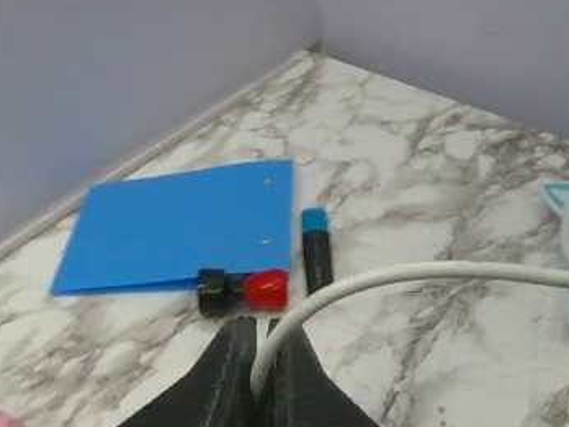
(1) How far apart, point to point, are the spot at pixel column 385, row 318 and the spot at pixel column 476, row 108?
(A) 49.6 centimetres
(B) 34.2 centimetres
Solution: B
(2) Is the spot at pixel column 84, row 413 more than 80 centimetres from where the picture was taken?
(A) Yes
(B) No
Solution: B
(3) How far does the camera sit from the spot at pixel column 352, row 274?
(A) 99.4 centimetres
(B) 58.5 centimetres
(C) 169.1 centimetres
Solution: B
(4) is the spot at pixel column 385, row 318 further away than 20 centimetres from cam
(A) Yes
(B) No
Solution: A
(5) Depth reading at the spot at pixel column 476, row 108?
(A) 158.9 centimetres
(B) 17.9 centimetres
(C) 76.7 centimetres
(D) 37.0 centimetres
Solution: C
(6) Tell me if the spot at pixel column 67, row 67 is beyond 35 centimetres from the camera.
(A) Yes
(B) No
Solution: A
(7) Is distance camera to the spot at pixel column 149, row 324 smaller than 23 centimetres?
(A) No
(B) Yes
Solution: A
